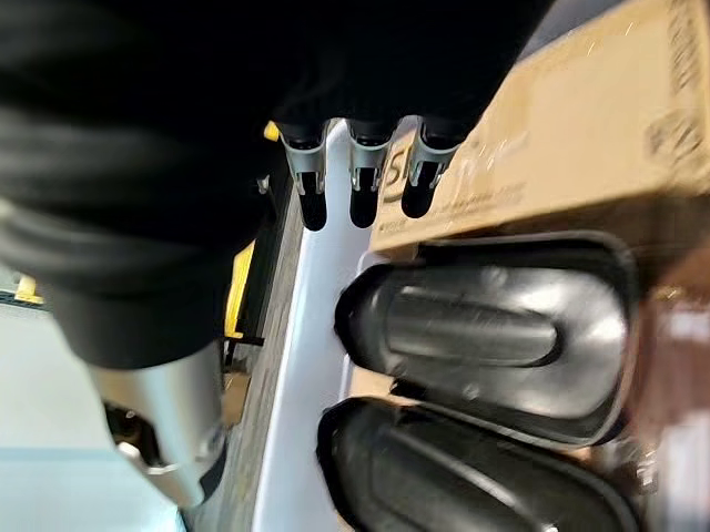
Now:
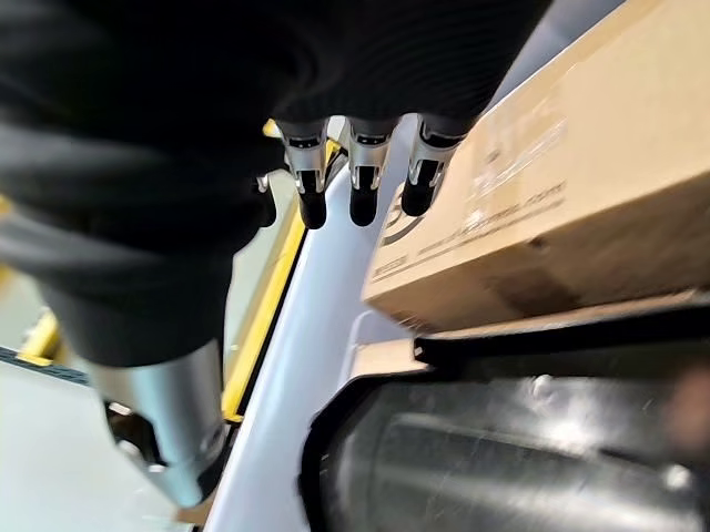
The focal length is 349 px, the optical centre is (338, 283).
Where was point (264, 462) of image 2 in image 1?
[311, 376]
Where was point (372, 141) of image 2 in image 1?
on the gripper
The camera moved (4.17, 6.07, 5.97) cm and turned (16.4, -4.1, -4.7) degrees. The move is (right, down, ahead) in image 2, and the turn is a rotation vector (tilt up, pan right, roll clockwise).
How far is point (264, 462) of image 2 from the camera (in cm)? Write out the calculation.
In image 1: (311, 376)
Lens distortion: small
Without the rotation = (311, 376) rotated by (-16.4, 4.1, 4.7) degrees = (321, 493)
Disparity in x = 321 − 264 = 57 px
Pixels from centre = 321 − 338 = -17 px
Depth = (focal length × move right − pixels from centre × move ahead) / disparity = (349 × 4.17 − (-17) × 5.97) / 57 = (1455.33 − (-101.49)) / 57 = 1556.82 / 57 = 27.3 cm
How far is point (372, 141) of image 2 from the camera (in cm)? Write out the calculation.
In image 1: it moves with the camera, so can't triangulate
Depth ≈ 12.7 cm
